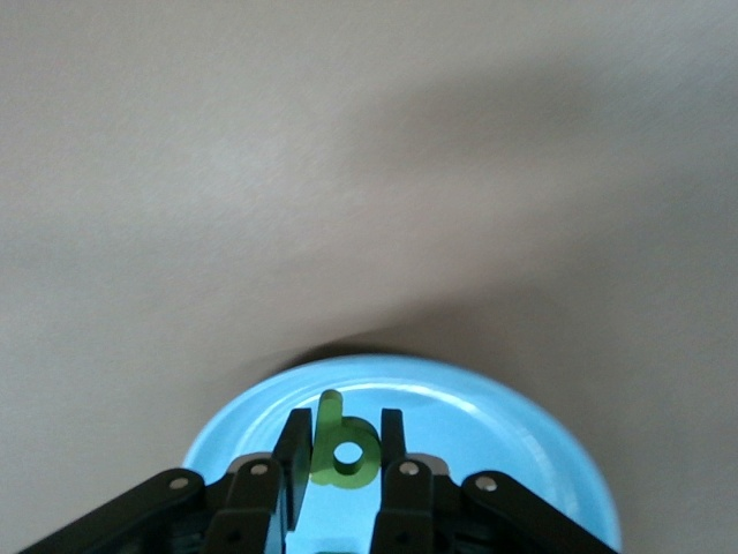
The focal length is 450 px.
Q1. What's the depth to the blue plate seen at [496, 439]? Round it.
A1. 0.20 m

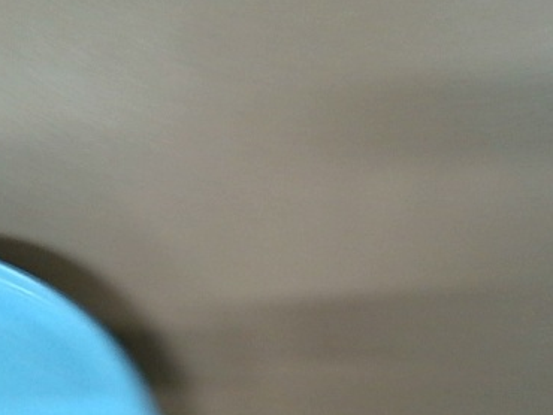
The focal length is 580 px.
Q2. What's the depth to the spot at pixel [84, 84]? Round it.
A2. 0.24 m

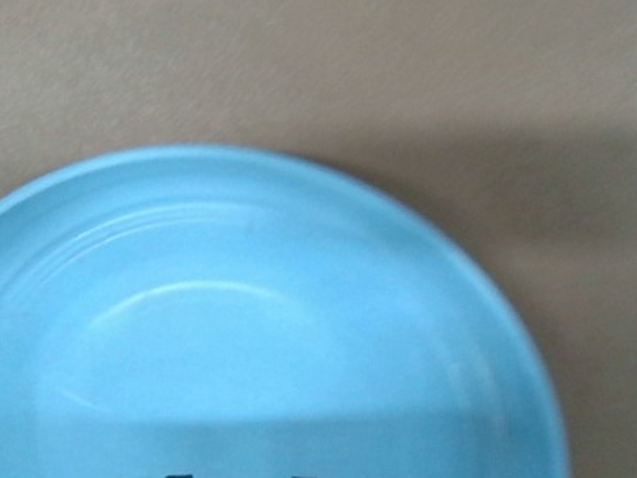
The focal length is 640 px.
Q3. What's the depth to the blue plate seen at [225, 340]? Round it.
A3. 0.19 m

